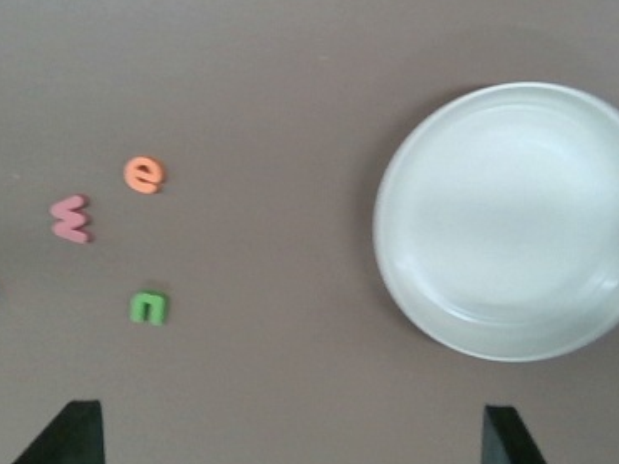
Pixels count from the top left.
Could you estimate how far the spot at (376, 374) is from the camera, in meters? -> 0.502
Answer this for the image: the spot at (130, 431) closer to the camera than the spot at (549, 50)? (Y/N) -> N.
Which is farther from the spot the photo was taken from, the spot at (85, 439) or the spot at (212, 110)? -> spot at (212, 110)
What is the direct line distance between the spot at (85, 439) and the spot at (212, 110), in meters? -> 0.337
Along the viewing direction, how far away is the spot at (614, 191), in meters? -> 0.440
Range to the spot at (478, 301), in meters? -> 0.473
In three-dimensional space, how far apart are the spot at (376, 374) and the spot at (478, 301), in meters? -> 0.097
